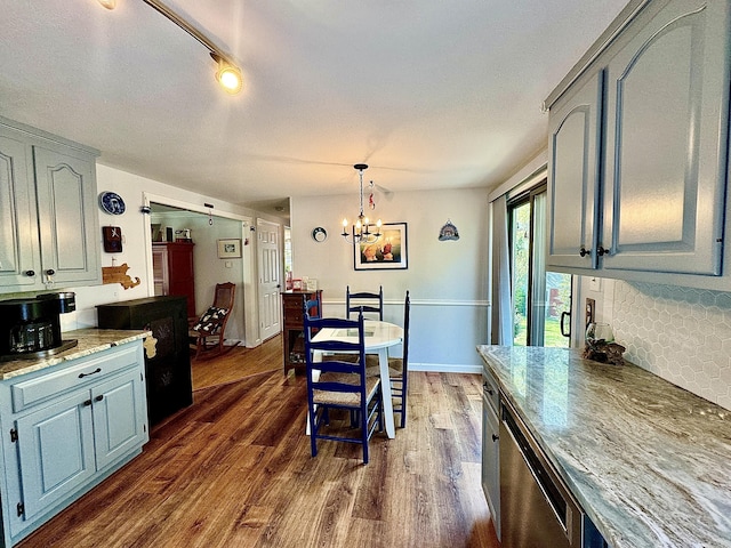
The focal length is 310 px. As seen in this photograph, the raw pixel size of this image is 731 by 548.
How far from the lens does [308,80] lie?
4.91ft

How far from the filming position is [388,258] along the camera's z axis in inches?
162

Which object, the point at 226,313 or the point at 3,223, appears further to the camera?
the point at 226,313

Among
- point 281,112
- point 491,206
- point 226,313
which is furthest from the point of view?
point 226,313

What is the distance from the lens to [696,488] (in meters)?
0.74

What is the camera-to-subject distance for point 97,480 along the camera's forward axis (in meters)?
2.08

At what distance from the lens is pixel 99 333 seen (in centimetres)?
238

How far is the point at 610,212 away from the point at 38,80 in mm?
2541

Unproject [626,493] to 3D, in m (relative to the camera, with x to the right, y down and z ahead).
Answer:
(0.61, 0.51, 0.73)

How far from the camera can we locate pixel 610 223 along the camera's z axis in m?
1.12

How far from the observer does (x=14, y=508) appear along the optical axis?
162cm

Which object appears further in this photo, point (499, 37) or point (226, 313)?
point (226, 313)

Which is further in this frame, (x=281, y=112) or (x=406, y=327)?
(x=406, y=327)

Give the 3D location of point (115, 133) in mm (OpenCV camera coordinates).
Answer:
(-1666, -942, 2096)

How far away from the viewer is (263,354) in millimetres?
4828

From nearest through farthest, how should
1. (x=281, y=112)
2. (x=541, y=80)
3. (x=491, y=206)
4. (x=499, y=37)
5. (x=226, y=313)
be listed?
1. (x=499, y=37)
2. (x=541, y=80)
3. (x=281, y=112)
4. (x=491, y=206)
5. (x=226, y=313)

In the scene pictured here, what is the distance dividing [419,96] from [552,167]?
0.77m

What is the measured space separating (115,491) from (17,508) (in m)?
0.49

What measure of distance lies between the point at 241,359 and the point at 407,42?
4508 mm

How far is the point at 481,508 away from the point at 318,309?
2.51 metres

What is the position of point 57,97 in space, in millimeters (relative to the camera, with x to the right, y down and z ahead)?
(-1608, -922, 1640)

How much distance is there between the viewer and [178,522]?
5.90 feet

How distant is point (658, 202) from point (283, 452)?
2651mm
